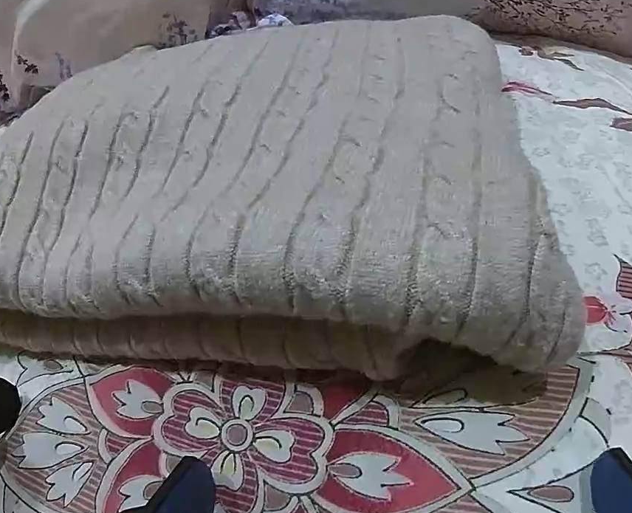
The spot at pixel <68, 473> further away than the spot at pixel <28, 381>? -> No.
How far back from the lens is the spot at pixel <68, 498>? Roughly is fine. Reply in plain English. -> The spot at pixel <68, 498> sits 11 cm from the camera.
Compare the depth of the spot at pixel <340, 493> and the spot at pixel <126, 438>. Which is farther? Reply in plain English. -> Of the two, the spot at pixel <340, 493> and the spot at pixel <126, 438>, the farther is the spot at pixel <126, 438>.
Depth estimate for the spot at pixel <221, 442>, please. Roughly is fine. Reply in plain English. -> The depth of the spot at pixel <221, 442> is 14 cm.
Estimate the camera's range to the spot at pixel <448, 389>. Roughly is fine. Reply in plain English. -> In camera coordinates, the spot at pixel <448, 389> has a depth of 14 cm.
